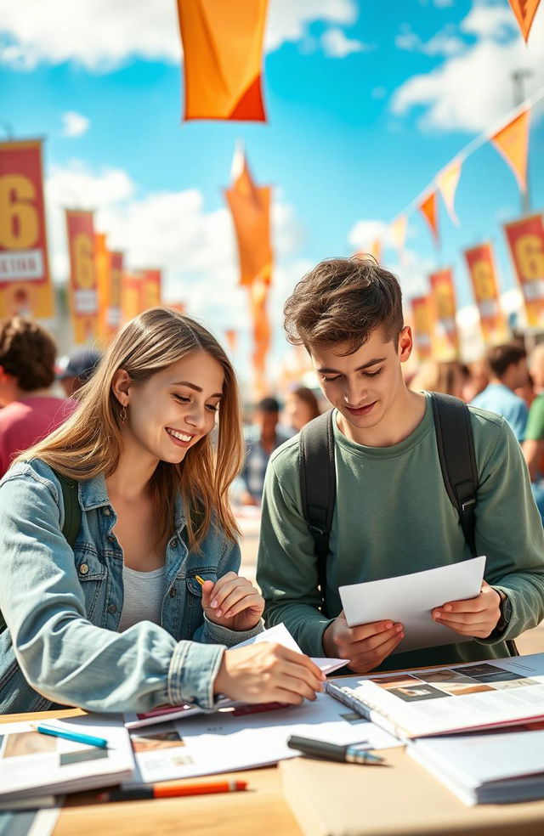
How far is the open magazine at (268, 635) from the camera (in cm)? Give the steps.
Edge pixels: (128, 729), (321, 658)
Real size across the view ≈ 35.4 cm
Apparent size = √((321 − 128)² + (729 − 658)²) = 206 px
Focal length ≈ 750 px
Distance from the camera = focal length × real size / apparent size = 750 × 35.4 / 206 = 128.9 cm
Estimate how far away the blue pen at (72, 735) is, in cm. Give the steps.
Edge pixels: (36, 727), (107, 744)
Real size across the view ≈ 11.6 cm
Apparent size = √((107 − 36)² + (744 − 727)²) = 73 px
Distance from the camera = focal length × real size / apparent size = 750 × 11.6 / 73 = 119.2 cm
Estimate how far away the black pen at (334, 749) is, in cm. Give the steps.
Edge pixels: (287, 743), (385, 763)
Real size across the view ≈ 14.4 cm
Apparent size = √((385 − 287)² + (763 − 743)²) = 100 px
Distance from the camera = focal length × real size / apparent size = 750 × 14.4 / 100 = 108.0 cm
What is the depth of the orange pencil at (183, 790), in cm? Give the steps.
Edge pixels: (102, 795), (248, 784)
Real size across the view ≈ 20.0 cm
Apparent size = √((248 − 102)² + (795 − 784)²) = 146 px
Distance from the camera = focal length × real size / apparent size = 750 × 20.0 / 146 = 102.7 cm
